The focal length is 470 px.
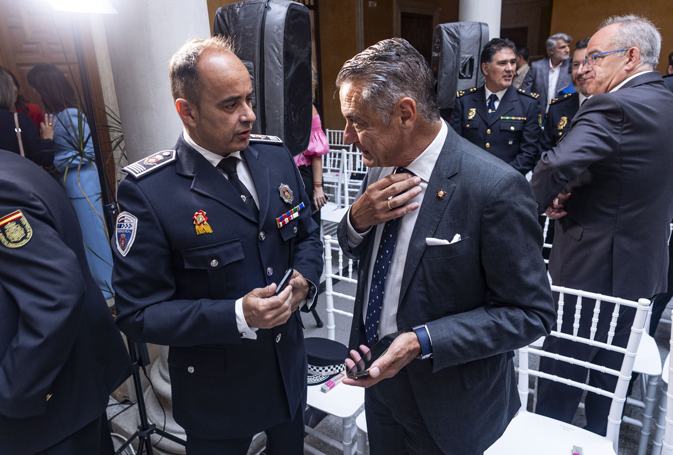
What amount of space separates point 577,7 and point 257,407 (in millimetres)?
8640

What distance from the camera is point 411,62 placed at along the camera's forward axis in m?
1.05

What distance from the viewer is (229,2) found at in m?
4.50

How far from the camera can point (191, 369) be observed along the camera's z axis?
4.35 feet

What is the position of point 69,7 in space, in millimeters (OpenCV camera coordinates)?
(-840, -691, 1467)

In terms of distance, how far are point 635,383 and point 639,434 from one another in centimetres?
46

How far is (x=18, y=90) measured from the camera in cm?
314

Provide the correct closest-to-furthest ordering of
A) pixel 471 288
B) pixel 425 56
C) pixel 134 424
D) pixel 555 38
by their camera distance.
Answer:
1. pixel 471 288
2. pixel 134 424
3. pixel 555 38
4. pixel 425 56

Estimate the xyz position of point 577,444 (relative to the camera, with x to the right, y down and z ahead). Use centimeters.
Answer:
(81, 73, 157)

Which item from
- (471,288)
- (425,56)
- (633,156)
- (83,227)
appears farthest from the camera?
(425,56)

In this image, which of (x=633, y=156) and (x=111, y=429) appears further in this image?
(x=111, y=429)

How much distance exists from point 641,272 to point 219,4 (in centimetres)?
426

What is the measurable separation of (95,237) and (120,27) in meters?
1.63

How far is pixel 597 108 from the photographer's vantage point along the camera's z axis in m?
1.81

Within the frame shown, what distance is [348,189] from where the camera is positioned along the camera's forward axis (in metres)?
4.50

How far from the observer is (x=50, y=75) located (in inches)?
109

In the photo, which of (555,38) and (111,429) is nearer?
(111,429)

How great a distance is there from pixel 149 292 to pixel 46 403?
1.29 feet

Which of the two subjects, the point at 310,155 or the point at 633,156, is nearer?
the point at 633,156

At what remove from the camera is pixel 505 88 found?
11.2 ft

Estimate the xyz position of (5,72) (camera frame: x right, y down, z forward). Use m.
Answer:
(-1.77, -0.83, 2.49)

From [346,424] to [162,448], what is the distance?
3.12 feet

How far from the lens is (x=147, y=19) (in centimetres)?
178
